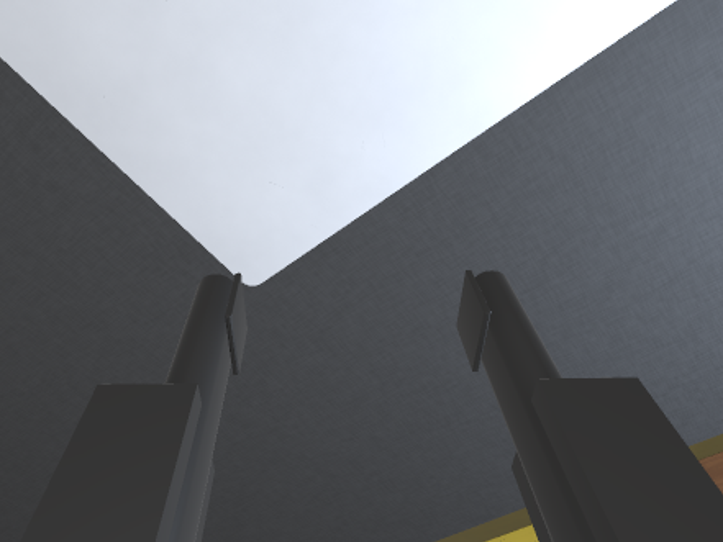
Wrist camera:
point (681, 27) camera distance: 379 millimeters
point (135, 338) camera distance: 520 millimeters
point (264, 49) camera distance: 367 millimeters
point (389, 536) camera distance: 746 millimeters
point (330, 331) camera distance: 527 millimeters
